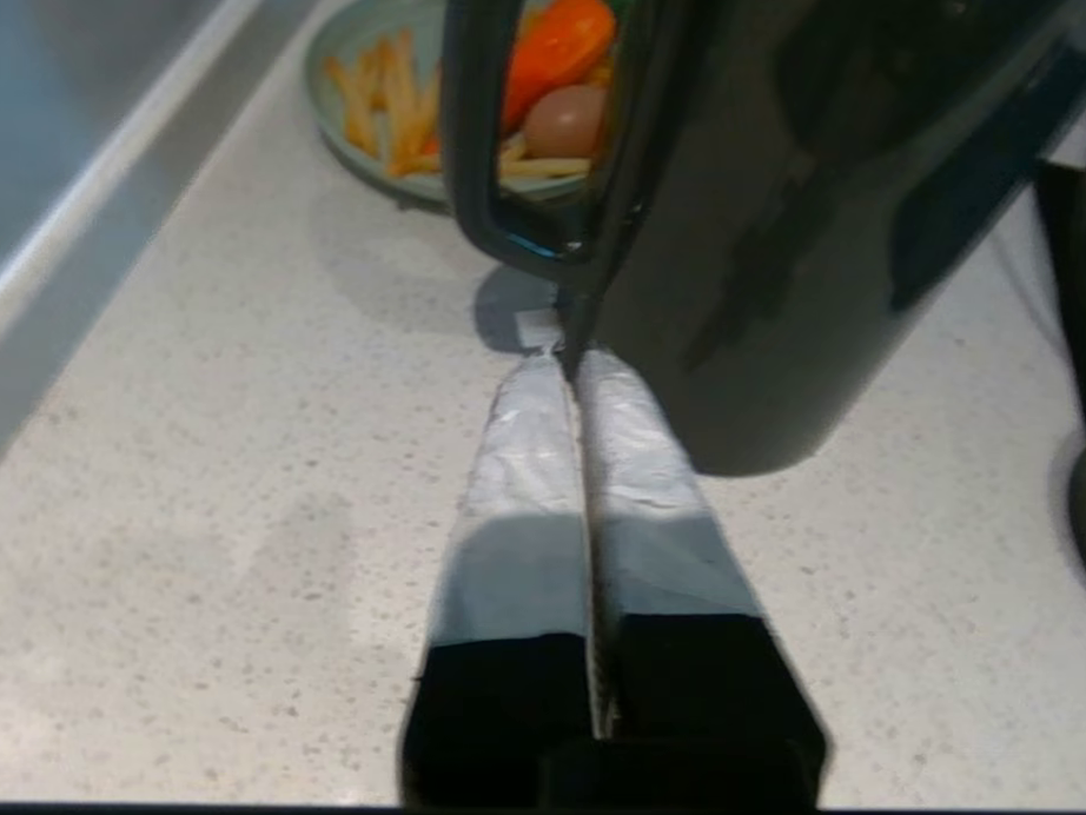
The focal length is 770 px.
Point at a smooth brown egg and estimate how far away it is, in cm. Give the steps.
Position in the image: (561, 130)
Edges: (564, 87), (564, 157)
Apparent size = 157 − 87 = 70 px
Actual size ≈ 3.8 cm
Depth = focal length × actual size / apparent size = 770 × 3.8 / 70 = 41.8 cm
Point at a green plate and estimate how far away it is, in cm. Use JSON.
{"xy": [356, 32], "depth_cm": 45.8}
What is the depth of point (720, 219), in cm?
23.8
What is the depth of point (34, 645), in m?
0.273
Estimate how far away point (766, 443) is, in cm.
31.7
